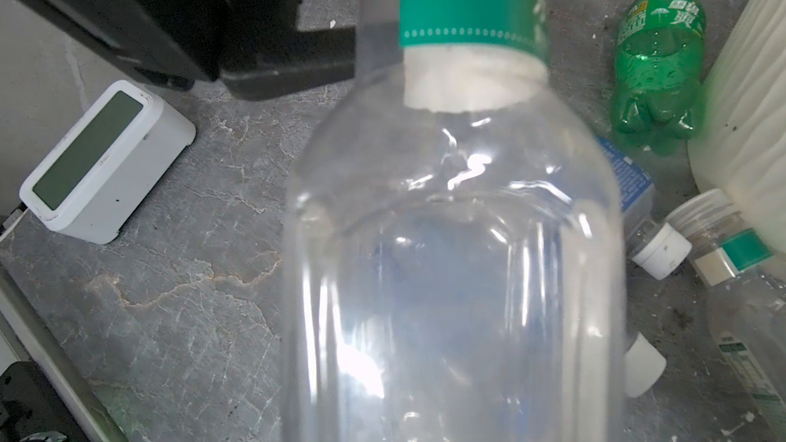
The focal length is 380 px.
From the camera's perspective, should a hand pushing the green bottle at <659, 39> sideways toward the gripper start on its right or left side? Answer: right
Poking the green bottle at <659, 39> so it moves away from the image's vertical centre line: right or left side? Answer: left
